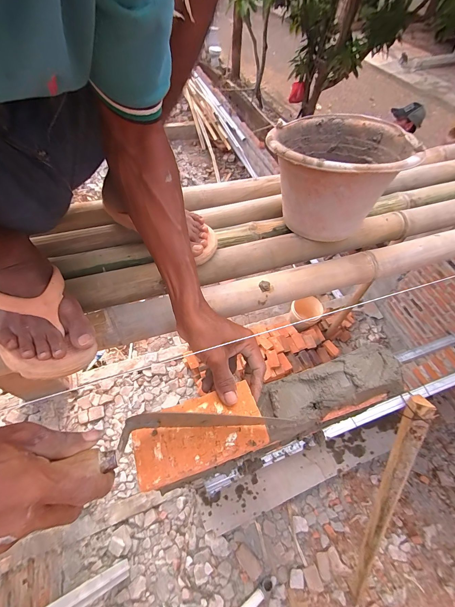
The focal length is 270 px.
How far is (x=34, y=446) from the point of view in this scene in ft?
0.75

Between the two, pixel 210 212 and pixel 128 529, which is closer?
pixel 210 212

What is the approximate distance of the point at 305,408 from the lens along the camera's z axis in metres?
0.39

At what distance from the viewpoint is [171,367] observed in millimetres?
2429

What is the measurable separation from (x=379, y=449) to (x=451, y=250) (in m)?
2.14

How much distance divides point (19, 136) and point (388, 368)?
58.4 centimetres

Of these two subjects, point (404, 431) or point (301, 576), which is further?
point (301, 576)

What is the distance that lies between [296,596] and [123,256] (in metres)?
2.33

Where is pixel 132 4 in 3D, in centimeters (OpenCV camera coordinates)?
(-7.3, -23.0, 21.1)

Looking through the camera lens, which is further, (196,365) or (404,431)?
(196,365)

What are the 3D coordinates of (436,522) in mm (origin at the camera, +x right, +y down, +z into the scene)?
(1497, 1565, 1926)

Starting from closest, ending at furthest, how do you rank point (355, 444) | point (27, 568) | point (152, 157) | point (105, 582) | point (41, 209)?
1. point (152, 157)
2. point (41, 209)
3. point (27, 568)
4. point (105, 582)
5. point (355, 444)

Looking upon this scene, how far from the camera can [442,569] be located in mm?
1773

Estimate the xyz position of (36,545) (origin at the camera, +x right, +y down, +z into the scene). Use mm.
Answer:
(-1032, 1304, 1439)

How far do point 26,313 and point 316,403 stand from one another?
42.7cm

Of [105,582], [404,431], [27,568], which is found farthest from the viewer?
[105,582]

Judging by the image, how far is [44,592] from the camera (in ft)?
4.70

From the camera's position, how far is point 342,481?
204.0cm

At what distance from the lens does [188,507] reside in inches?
73.87

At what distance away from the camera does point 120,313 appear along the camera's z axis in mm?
426

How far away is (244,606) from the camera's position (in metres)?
1.65

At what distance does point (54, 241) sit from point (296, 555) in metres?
2.33

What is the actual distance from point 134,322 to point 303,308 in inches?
91.23
